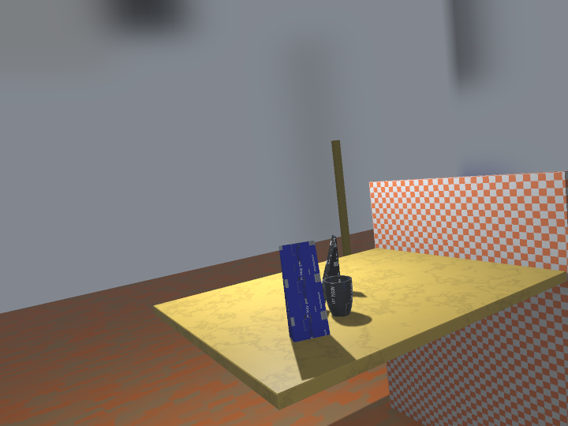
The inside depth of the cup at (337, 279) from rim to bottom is 9 cm.
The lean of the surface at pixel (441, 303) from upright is 90°.
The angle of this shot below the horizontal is 6°.
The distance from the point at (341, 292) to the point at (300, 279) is 14 cm.
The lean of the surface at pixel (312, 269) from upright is 11°.
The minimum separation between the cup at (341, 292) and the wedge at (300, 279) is 7 cm.
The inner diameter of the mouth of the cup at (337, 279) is 6 cm.
